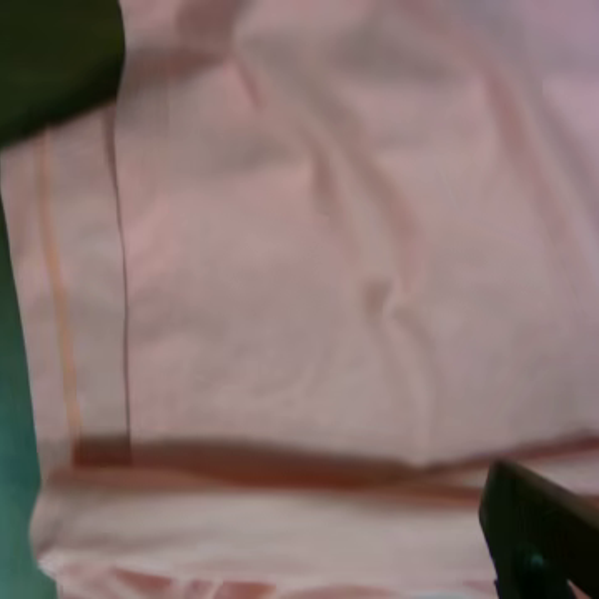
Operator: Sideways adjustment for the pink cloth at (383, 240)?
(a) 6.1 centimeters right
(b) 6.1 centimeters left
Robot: a
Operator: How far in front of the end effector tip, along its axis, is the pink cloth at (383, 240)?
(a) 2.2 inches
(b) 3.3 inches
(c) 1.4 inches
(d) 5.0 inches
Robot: d
